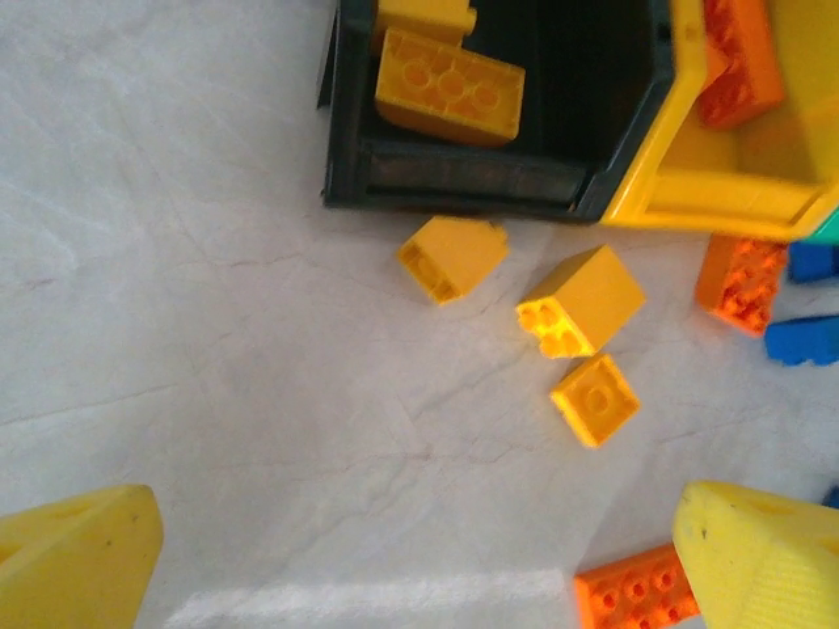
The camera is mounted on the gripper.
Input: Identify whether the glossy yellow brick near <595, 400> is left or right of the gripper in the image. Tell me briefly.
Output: My answer: right.
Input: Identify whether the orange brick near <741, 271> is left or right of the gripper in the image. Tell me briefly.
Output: My answer: right.
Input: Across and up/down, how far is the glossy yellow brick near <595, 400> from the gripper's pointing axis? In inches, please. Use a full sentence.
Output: It's 3 in to the right and 3 in down in the gripper's frame.
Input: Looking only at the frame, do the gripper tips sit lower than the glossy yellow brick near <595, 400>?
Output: Yes.
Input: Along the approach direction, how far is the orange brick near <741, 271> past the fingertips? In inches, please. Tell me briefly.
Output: Roughly 7 in ahead of the tips.
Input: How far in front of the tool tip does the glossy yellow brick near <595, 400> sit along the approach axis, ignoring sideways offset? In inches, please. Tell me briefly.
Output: Still 5 in.
